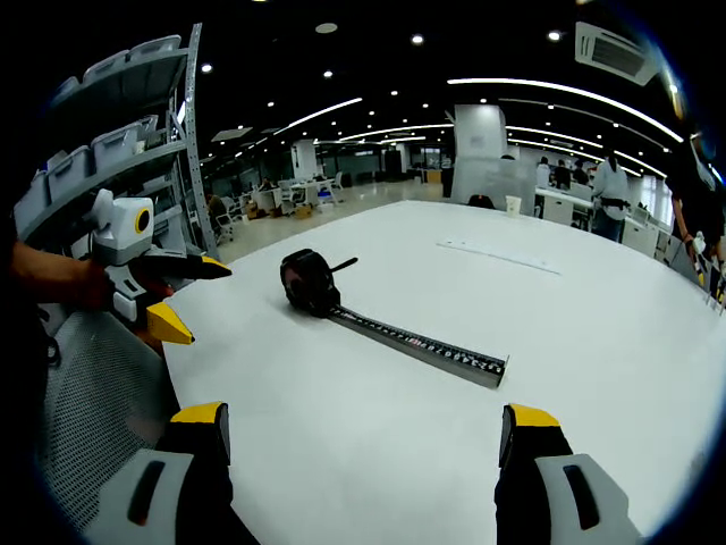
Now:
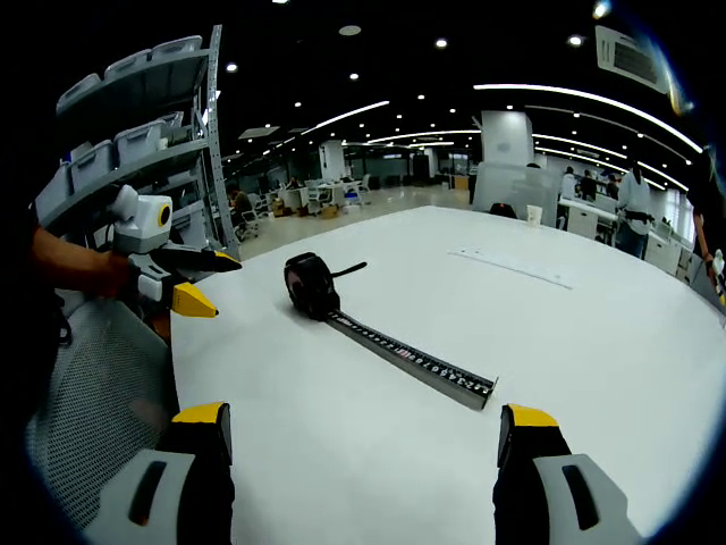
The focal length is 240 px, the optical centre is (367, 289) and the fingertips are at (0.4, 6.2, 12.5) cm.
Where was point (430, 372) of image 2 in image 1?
[443, 358]
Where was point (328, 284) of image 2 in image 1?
[329, 279]
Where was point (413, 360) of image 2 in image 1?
[424, 347]
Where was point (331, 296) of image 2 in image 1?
[332, 292]
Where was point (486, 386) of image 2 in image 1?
[498, 365]
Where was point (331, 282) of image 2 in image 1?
[331, 277]
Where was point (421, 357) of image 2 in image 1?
[432, 344]
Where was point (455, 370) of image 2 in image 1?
[467, 353]
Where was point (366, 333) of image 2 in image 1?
[373, 325]
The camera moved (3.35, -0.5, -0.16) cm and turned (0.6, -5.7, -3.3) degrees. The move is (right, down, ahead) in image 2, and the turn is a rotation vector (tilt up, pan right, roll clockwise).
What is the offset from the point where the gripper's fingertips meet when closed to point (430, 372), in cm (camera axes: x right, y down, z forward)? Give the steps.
Match in image 1: (443, 358)
Lens distortion: small
With the camera's turn undone = (443, 358) rotated by (-0.6, 5.7, 3.3) degrees = (466, 368)
Disparity in x = 466 - 430 = 36 px
Pixels from centre = 466 - 367 = 99 px
Depth = (focal length · move right - pixels from centre · move ahead) / disparity = (240 · 3.35 - 99 · (-0.16)) / 36 = (804 - (-15.84)) / 36 = 819.84 / 36 = 22.8 cm
Right of the camera ≈ 6.4 cm
Down from the camera ≈ 8.4 cm
Offset = (right, down, depth) - fingertips = (6.4, 8.4, 22.8) - (0.4, 6.2, 12.5) = (6.0, 2.2, 10.3) cm
Would closing now pinch that exact spot? no
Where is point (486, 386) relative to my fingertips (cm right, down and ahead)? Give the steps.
Match in image 1: (498, 365)
Lens distortion: too large to triangulate
Depth by eye ≈ 18.8 cm
Right of the camera ≈ 10.9 cm
Down from the camera ≈ 8.9 cm
Offset = (right, down, depth) - fingertips = (10.9, 8.9, 18.8) - (0.4, 6.2, 12.5) = (10.5, 2.7, 6.3) cm
Would closing now pinch that exact spot? no
